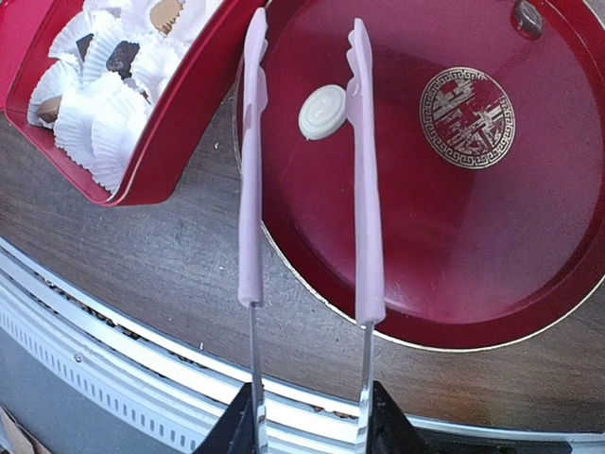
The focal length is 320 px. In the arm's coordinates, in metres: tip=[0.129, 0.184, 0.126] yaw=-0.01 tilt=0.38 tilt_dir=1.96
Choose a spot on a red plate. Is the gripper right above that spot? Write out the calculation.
Red plate: pixel (490, 113)
Going straight down, the gripper lands at: (336, 306)
Gap right in the image ≈ 0.106 m
Gap up in the image ≈ 0.121 m
Image right, in the arm's axes = (cos(yaw), sin(yaw)) = (cos(-0.01), sin(-0.01)) = (1.000, -0.010)
Image up, in the arm's axes = (-sin(yaw), cos(yaw)) = (0.010, 1.000)
Move = gap right × image right + gap up × image up = 0.106 × (1.000, -0.010) + 0.121 × (0.010, 1.000) = (0.107, 0.120) m
Target = tip + move = (0.129, 0.184) + (0.107, 0.120) = (0.236, 0.304) m
Length of the move = √(0.107² + 0.120²) = 0.161 m
Lined up (within 0.02 m)? 0.161 ≥ 0.02, so no
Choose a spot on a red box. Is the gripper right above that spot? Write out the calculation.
Red box: pixel (204, 76)
Going straight down, the gripper lands at: (336, 306)
Gap right in the image ≈ -0.076 m
Gap up in the image ≈ 0.141 m
Image right, in the arm's axes = (cos(yaw), sin(yaw)) = (cos(-0.01), sin(-0.01)) = (1.000, -0.010)
Image up, in the arm's axes = (-sin(yaw), cos(yaw)) = (0.010, 1.000)
Move = gap right × image right + gap up × image up = -0.076 × (1.000, -0.010) + 0.141 × (0.010, 1.000) = (-0.075, 0.142) m
Target = tip + move = (0.129, 0.184) + (-0.075, 0.142) = (0.054, 0.326) m
Length of the move = √((-0.075)² + 0.142²) = 0.161 m
Lined up (within 0.02 m)? 0.161 ≥ 0.02, so no
